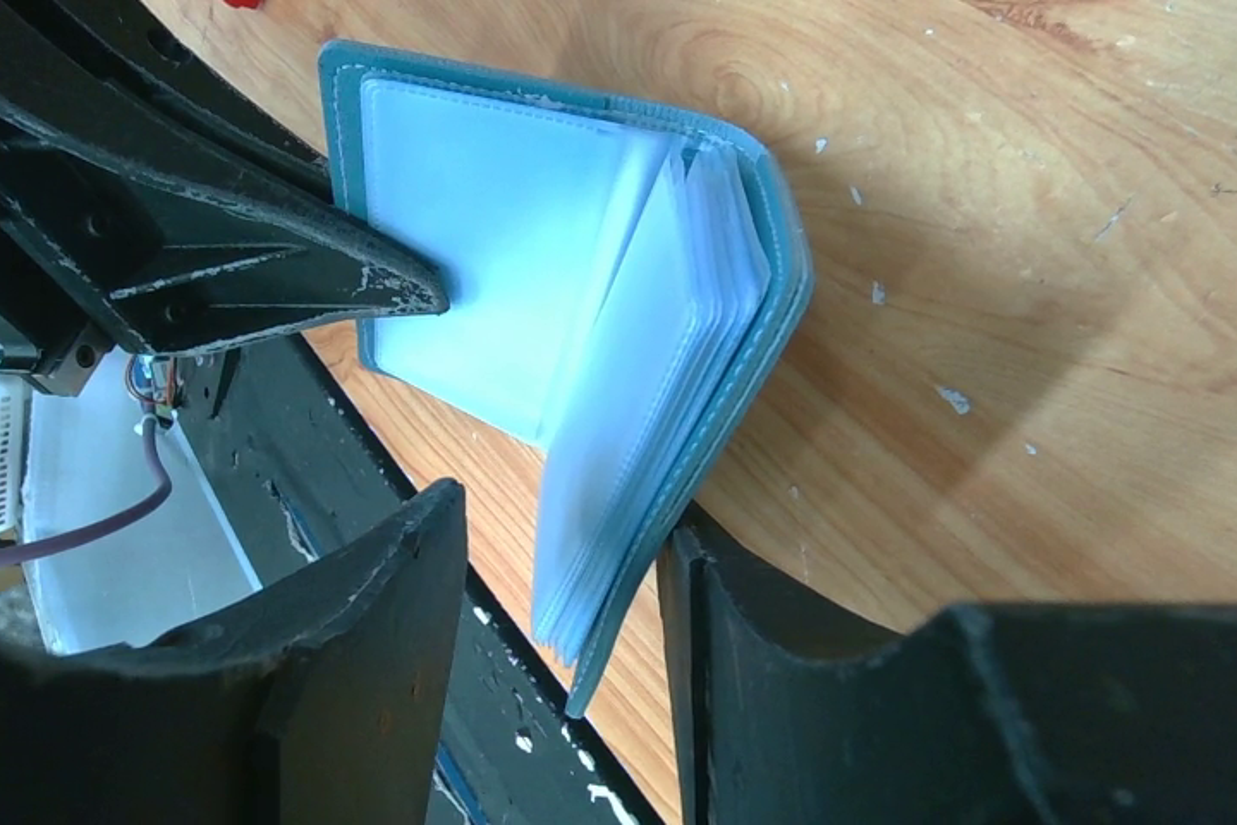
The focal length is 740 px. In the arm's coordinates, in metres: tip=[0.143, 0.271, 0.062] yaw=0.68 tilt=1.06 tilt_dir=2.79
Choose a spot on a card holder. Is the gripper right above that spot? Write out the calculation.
Card holder: at (664, 348)
Where the gripper would land: (571, 495)
Offset right in the picture ≈ 0.035 m
Offset up in the picture ≈ 0.028 m
Picture right, in the arm's axes = (cos(yaw), sin(yaw)) = (cos(0.68), sin(0.68)) = (0.778, 0.629)
Picture up, in the arm's axes = (-sin(yaw), cos(yaw)) = (-0.629, 0.778)
Move = offset right × picture right + offset up × picture up = 0.035 × (0.778, 0.629) + 0.028 × (-0.629, 0.778) = (0.010, 0.044) m
Target = tip + move = (0.143, 0.271) + (0.010, 0.044) = (0.153, 0.315) m
Length of the move = √(0.010² + 0.044²) = 0.045 m
Lined up (within 0.02 m)? 0.045 ≥ 0.02, so no
